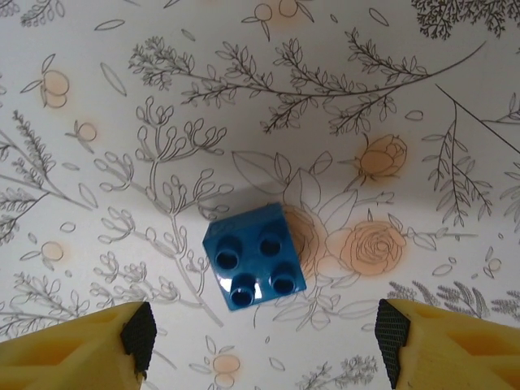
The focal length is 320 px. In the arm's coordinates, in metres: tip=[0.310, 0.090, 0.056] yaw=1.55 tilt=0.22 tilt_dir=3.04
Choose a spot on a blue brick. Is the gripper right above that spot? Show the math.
Blue brick: at (248, 245)
Spot straight below the gripper: (264, 276)
Error right in the image ≈ -0.006 m
Error up in the image ≈ 0.012 m
Image right, in the arm's axes = (cos(yaw), sin(yaw)) = (cos(1.55), sin(1.55)) = (0.021, 1.000)
Image up, in the arm's axes = (-sin(yaw), cos(yaw)) = (-1.000, 0.021)
Move = error right × image right + error up × image up = -0.006 × (0.021, 1.000) + 0.012 × (-1.000, 0.021) = (-0.012, -0.006) m
Target = tip + move = (0.310, 0.090) + (-0.012, -0.006) = (0.298, 0.084) m
Distance to move = √((-0.012)² + (-0.006)²) = 0.013 m
Lined up (within 0.02 m)? 0.013 < 0.02, so yes
